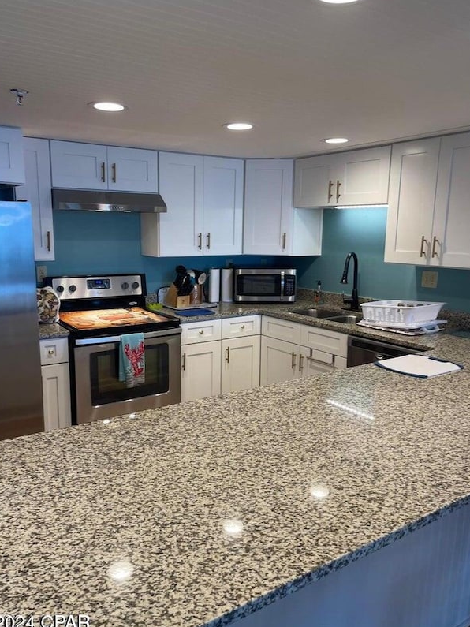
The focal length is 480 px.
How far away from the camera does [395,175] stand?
316 cm

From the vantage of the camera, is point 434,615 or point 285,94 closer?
point 434,615

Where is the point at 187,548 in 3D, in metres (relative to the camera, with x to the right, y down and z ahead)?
(-0.09, 0.46, 0.93)

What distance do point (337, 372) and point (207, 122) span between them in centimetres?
152

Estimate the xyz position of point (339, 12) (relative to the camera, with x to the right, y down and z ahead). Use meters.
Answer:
(0.28, -0.80, 1.28)

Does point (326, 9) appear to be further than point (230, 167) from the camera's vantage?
No

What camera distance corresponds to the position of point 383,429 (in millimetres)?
1510

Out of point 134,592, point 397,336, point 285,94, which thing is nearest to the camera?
point 134,592

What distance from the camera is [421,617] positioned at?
164cm

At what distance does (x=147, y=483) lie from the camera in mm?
1170

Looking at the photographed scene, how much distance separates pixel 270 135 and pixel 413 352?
1554mm

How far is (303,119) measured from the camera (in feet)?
8.24

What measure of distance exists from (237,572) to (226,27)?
1403mm

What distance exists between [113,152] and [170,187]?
492 millimetres

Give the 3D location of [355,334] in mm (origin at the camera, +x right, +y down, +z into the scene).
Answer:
(776, 132, 3098)

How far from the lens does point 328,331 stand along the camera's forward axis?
10.9ft

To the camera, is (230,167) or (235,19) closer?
(235,19)

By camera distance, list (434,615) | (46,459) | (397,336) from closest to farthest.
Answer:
(46,459)
(434,615)
(397,336)

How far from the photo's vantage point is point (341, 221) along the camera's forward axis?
3990 mm

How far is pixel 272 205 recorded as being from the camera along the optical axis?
3.97 meters

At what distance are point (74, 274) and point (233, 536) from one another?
3.03 metres

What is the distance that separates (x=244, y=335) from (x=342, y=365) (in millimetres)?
928

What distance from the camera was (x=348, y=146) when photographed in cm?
331
